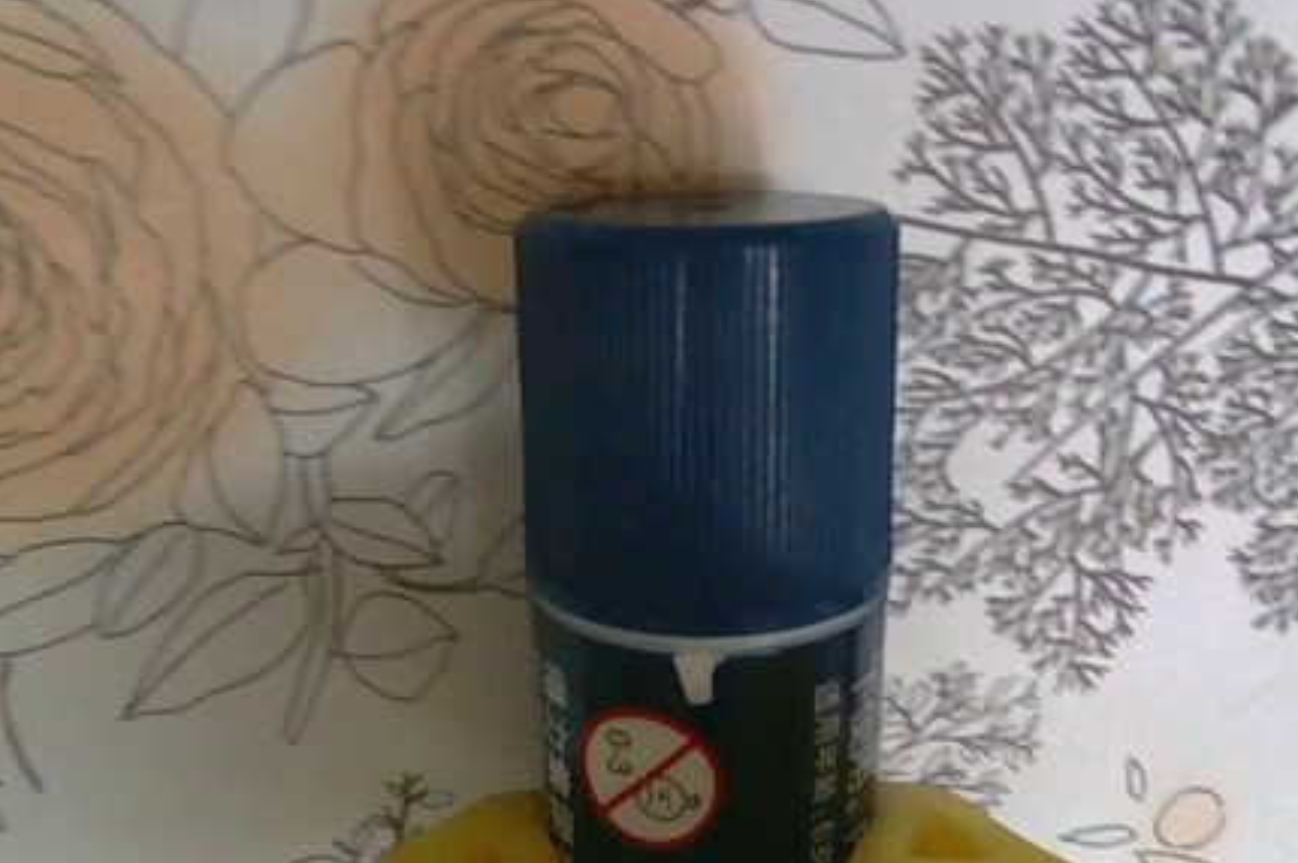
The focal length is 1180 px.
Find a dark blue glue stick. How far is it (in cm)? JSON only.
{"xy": [707, 333], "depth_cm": 6.8}
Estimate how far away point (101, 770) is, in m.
0.094
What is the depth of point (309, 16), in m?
0.080
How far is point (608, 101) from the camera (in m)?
0.086
